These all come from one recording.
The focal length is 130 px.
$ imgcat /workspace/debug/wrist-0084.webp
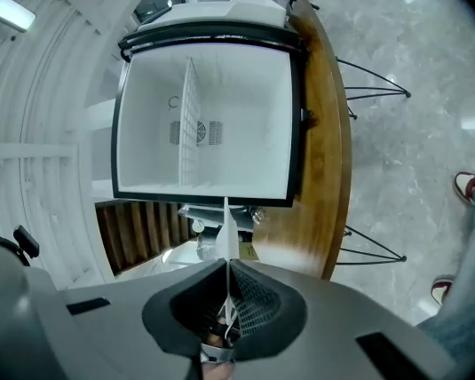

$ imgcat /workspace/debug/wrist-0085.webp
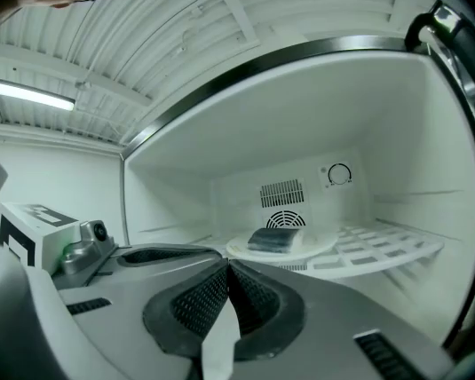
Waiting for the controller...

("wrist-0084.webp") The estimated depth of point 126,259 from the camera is 2.2 m.
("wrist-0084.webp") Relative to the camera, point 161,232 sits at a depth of 2.9 m.
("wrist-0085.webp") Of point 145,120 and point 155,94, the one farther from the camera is point 145,120.
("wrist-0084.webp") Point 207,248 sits 2.5 m from the camera.
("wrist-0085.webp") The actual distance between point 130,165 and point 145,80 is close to 2.6 m.
